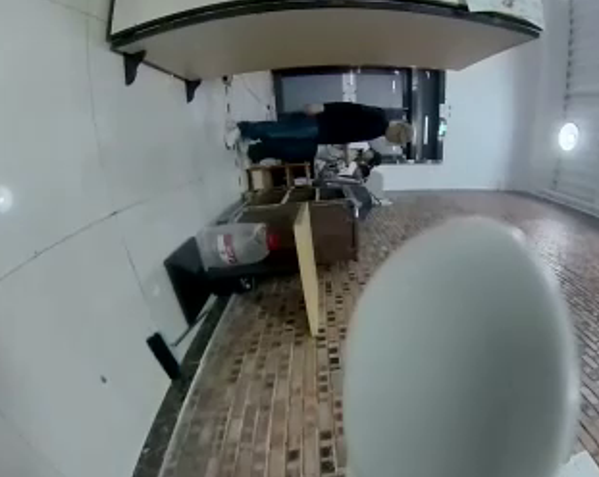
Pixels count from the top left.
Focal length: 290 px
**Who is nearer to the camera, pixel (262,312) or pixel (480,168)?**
pixel (262,312)

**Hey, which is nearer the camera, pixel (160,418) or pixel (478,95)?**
pixel (160,418)

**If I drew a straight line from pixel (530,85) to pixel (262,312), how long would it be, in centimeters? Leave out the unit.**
671

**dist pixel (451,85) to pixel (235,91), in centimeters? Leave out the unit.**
417

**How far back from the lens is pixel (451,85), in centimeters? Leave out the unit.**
498

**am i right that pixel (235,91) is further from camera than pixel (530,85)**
Nope

